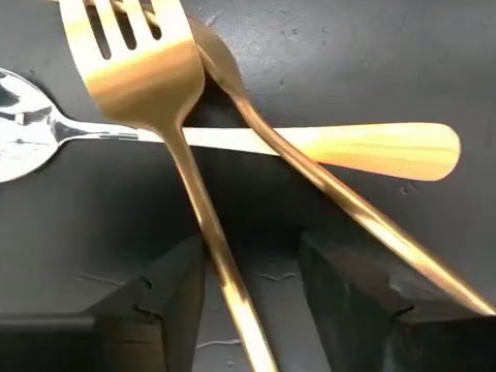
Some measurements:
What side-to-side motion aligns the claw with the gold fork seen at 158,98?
Left by 2.7 centimeters.
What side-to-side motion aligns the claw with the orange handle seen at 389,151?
Right by 4.3 centimeters.
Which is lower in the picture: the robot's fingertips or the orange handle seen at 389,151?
The robot's fingertips.
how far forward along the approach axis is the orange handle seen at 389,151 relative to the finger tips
0.8 centimeters.
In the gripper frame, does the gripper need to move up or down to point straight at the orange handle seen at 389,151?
Up.
